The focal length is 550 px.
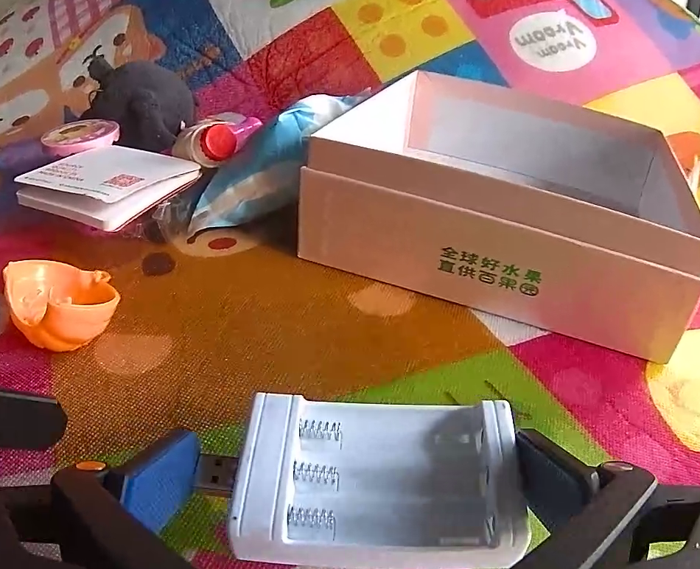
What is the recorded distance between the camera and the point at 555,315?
0.813 feet

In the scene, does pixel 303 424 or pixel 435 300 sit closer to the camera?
pixel 303 424

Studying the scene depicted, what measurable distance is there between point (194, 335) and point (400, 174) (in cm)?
11.8

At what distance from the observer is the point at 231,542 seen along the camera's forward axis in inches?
4.52

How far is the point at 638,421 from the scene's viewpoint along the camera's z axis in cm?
20.7

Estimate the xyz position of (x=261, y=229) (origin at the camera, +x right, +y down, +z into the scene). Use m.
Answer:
(-0.050, -0.032, 0.312)

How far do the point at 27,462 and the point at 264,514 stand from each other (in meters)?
0.106

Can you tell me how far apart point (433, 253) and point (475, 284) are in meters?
0.025

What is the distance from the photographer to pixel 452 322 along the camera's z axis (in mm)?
256

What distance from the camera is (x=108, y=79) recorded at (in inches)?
13.91

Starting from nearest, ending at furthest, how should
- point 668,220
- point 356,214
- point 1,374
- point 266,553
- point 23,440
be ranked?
point 266,553 → point 23,440 → point 1,374 → point 356,214 → point 668,220

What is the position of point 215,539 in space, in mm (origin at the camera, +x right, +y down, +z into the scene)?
(-42, 78, 153)

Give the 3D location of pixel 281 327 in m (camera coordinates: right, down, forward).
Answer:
(-0.030, 0.019, 0.244)

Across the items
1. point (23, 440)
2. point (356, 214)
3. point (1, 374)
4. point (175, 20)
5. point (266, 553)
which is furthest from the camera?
point (175, 20)

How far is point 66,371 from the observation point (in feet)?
0.677

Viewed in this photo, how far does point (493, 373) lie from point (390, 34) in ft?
1.163

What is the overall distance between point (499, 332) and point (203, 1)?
18.55 inches

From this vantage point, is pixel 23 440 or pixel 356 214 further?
pixel 356 214

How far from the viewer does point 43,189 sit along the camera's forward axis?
0.870 feet

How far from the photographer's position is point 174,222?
0.300 m

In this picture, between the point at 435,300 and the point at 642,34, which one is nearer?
the point at 435,300

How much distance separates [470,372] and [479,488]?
10.4 cm

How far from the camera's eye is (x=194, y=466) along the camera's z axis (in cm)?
12.8
